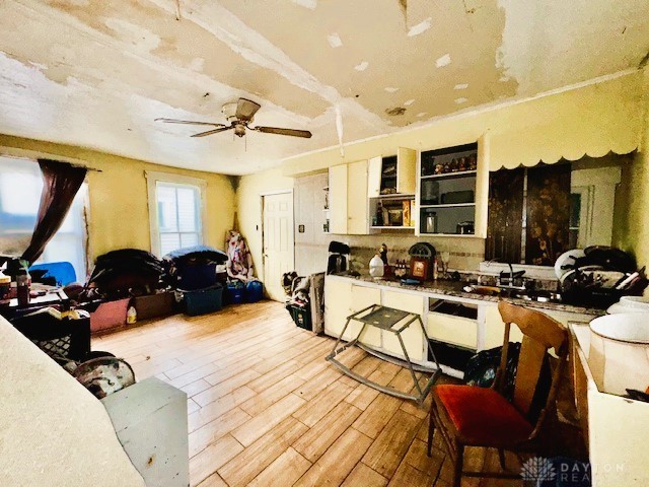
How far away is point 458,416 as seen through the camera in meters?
1.39

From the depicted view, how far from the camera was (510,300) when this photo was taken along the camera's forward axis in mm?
2203

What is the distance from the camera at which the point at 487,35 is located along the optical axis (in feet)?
5.27

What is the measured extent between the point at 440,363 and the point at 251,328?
2.64 metres

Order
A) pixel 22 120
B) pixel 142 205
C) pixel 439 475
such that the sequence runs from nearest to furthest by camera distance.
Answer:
1. pixel 439 475
2. pixel 22 120
3. pixel 142 205

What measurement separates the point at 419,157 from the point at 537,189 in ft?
3.94

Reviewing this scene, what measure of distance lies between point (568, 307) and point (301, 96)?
9.20ft

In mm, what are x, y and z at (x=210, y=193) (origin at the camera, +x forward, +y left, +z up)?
(5633, 2506, 1103)

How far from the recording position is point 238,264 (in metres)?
5.67

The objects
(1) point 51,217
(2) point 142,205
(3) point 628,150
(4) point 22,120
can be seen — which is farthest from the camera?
(2) point 142,205

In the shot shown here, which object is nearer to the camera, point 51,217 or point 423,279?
point 423,279

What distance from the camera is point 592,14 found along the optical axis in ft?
4.75

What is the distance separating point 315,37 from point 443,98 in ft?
4.76

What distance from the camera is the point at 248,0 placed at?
4.37 ft

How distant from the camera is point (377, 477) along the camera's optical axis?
158 centimetres

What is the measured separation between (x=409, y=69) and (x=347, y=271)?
2464 millimetres

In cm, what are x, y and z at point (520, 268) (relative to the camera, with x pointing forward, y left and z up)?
(262, -201, -25)

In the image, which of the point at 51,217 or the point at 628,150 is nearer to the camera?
the point at 628,150

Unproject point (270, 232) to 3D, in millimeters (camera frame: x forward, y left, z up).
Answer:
(5391, 1141, 224)

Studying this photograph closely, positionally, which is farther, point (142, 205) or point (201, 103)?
point (142, 205)

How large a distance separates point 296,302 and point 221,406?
1.88 m

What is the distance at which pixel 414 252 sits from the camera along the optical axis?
10.4ft

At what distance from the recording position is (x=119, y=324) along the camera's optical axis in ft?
13.0
